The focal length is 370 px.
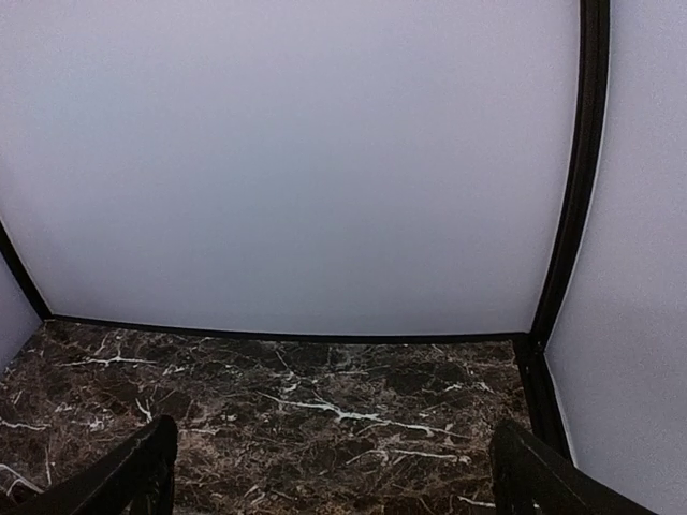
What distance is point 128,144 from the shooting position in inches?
19.92

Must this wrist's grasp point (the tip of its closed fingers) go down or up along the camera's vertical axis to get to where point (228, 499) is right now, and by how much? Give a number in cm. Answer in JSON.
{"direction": "down", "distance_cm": 26.8}

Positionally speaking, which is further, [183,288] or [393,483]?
[183,288]

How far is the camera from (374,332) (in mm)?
652

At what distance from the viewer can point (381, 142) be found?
1.514ft

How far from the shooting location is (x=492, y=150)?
44.3 centimetres

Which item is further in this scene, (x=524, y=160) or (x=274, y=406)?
(x=274, y=406)

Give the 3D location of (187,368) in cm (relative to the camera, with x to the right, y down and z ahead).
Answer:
(-26.4, 19.9, 60.8)

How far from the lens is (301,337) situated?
653 millimetres

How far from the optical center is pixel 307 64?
16.38 inches

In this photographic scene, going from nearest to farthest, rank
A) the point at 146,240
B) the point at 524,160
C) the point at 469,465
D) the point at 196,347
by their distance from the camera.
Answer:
the point at 469,465
the point at 524,160
the point at 146,240
the point at 196,347

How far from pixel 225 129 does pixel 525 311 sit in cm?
56.9

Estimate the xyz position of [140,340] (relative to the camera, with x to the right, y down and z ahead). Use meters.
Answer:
(-0.403, 0.172, 0.679)

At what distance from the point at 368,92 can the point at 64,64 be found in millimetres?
496

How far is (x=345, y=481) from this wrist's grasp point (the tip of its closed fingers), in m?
0.40

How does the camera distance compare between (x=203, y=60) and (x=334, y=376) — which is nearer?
(x=203, y=60)

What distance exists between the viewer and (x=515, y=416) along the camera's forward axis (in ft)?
1.49

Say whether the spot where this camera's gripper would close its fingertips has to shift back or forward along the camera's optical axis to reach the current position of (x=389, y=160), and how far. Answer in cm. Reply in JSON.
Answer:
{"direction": "forward", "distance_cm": 38.1}

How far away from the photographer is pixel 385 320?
0.63 metres

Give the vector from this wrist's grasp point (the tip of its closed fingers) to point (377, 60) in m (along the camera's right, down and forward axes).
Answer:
(0.053, -0.293, 0.309)

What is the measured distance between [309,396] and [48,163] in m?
0.65

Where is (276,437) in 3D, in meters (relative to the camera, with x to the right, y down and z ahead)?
(-0.083, 0.258, 0.484)

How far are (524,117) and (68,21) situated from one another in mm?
694

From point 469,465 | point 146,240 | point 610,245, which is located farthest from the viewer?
point 146,240

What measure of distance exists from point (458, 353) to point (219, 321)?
45.3cm

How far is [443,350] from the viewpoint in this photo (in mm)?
583

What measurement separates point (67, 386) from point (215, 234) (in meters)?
0.46
